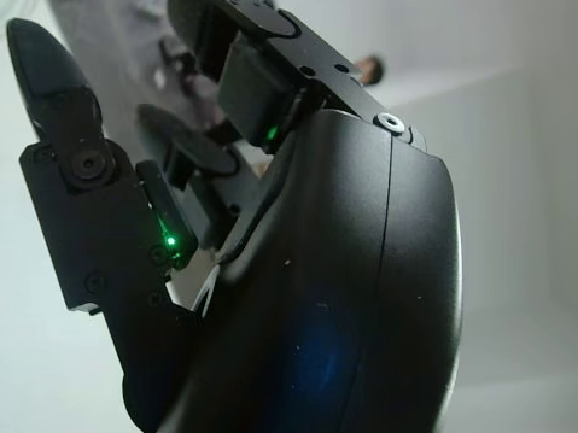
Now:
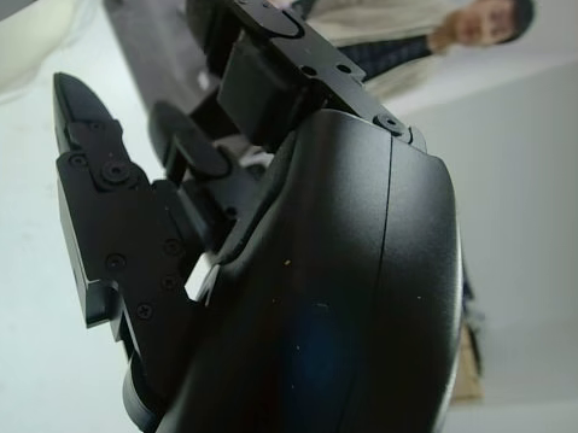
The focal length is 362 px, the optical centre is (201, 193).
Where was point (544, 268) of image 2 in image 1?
[474, 261]
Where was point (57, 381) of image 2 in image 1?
out of view
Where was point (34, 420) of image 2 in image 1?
out of view
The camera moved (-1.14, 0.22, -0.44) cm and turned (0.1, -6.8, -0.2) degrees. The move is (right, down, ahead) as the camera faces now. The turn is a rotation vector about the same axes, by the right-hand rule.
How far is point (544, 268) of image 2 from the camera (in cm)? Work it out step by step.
In image 1: (474, 261)
Lens distortion: too large to triangulate
Estimated depth ≈ 252.7 cm
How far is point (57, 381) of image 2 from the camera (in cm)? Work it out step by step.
In image 1: out of view, so can't triangulate
Estimated depth ≈ 29.4 cm
